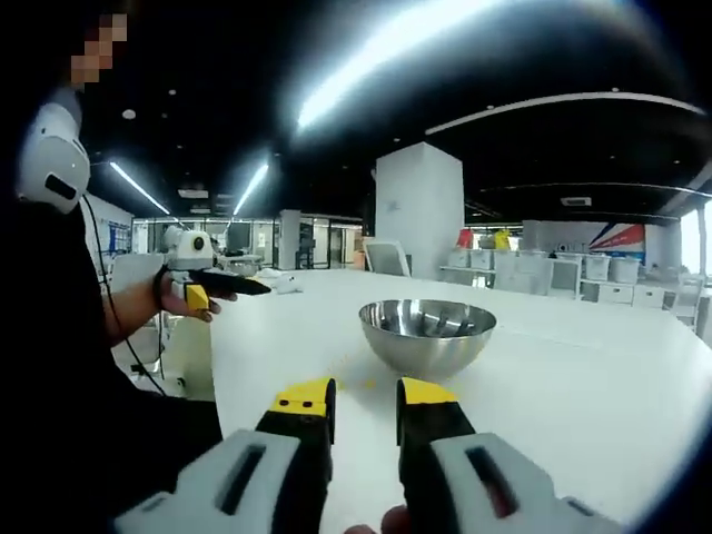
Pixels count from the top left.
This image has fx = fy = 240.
- the spot at pixel x=313, y=407-the spot at pixel x=285, y=115 closer to camera: spot at pixel x=313, y=407
- the pillar seen at x=417, y=211 z distance from camera (feet): 10.6
- distance camera to the spot at pixel x=376, y=155 (feet): 13.0
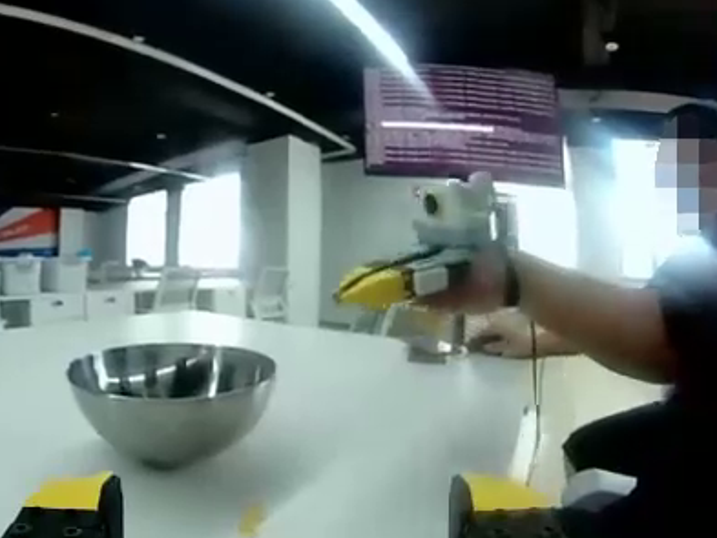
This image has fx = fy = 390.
- the single yellow QQ candy seen at x=252, y=518-the spot at pixel x=292, y=362 closer to camera: single yellow QQ candy seen at x=252, y=518
- the stainless steel bowl seen at x=170, y=400 z distance from camera (feet): 0.8
- distance camera to the spot at pixel x=415, y=134 (feet): 3.5
